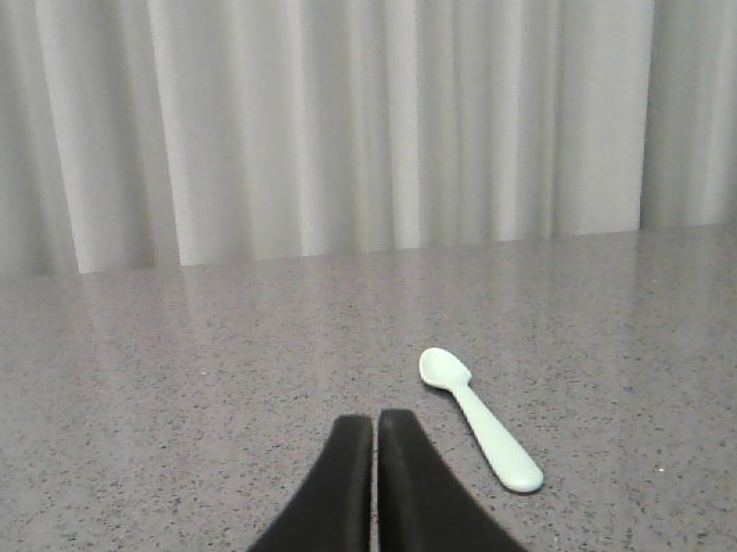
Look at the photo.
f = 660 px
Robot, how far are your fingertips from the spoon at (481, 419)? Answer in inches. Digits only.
10.4

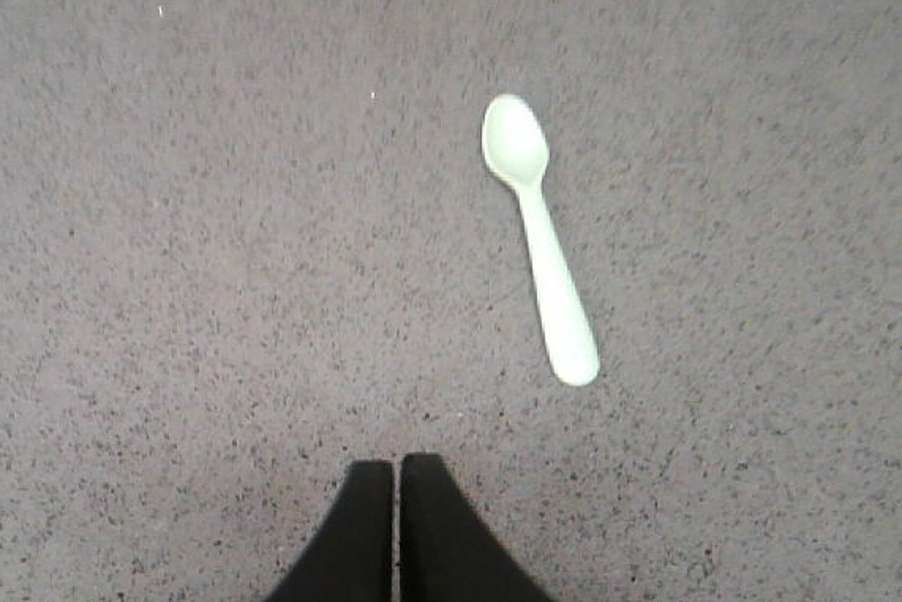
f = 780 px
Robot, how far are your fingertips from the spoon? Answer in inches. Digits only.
10.7

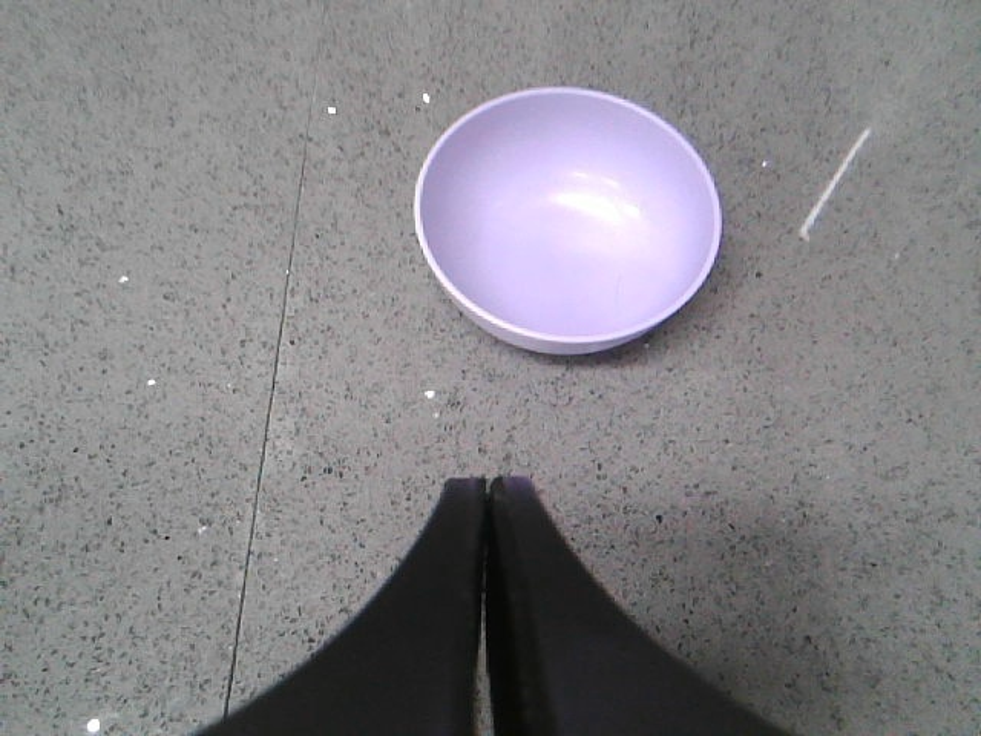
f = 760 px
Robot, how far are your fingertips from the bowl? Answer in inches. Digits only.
10.9

